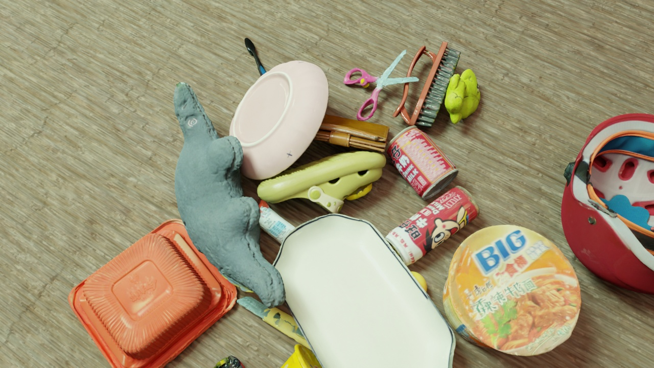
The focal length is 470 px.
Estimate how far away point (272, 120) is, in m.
0.659
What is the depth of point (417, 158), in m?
0.654
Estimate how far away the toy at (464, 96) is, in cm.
72.4
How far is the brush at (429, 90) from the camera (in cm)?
74.1
